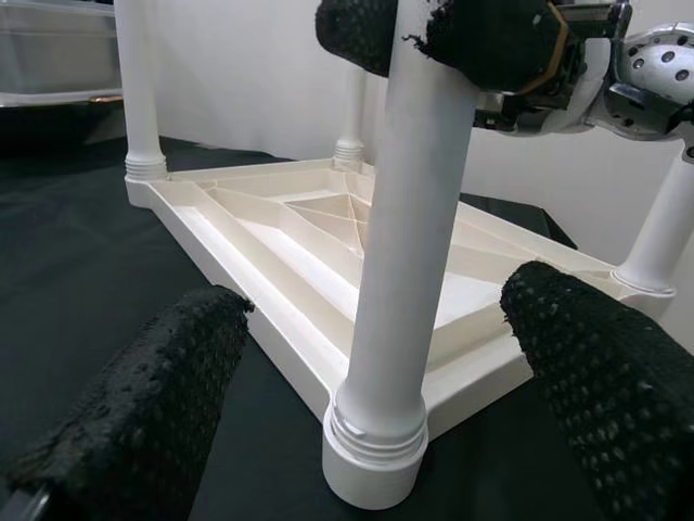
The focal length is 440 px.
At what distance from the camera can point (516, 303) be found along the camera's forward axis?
3.69 inches

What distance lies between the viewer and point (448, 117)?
0.472 feet

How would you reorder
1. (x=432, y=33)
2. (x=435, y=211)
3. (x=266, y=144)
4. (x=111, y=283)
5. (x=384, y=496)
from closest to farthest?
(x=432, y=33)
(x=435, y=211)
(x=384, y=496)
(x=111, y=283)
(x=266, y=144)

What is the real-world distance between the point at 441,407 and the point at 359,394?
0.239 feet

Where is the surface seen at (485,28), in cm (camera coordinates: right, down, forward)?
(3.9, -6.5, 12.6)

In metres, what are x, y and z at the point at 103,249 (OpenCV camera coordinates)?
(-0.229, -0.008, 0.410)

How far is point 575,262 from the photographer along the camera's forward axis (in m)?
0.40

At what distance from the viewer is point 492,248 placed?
44.5 cm

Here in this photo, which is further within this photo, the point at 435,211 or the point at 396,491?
the point at 396,491

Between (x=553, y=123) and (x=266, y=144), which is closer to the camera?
(x=553, y=123)

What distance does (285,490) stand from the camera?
213mm

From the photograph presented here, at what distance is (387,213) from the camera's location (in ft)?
0.53

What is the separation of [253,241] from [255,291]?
6.4cm

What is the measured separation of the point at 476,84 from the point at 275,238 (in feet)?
1.08

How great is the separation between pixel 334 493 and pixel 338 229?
26.9 centimetres

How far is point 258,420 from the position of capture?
0.25 meters

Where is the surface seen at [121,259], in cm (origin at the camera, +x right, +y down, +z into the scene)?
(-20.4, 0.2, 39.6)

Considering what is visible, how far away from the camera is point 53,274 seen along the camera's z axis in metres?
0.36

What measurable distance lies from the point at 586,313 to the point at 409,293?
3.77 inches

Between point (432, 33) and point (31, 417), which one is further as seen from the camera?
point (31, 417)

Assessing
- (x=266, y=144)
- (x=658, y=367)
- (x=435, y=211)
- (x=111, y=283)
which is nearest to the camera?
(x=658, y=367)

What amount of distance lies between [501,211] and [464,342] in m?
0.37

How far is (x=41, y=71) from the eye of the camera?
0.59 meters
